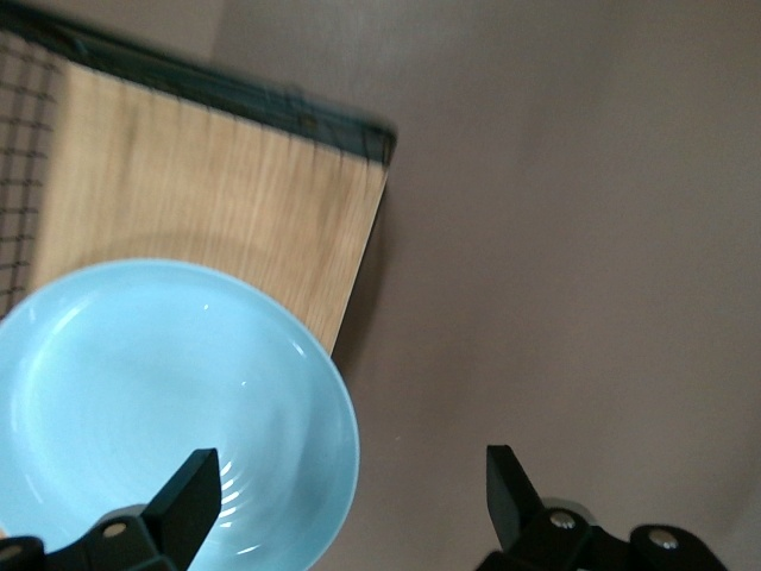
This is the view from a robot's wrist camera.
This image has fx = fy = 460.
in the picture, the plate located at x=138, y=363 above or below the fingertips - Above.
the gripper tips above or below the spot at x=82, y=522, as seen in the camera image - Above.
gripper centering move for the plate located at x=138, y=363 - 10.7 cm left, 1.6 cm up.
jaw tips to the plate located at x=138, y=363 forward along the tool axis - 6.0 cm.
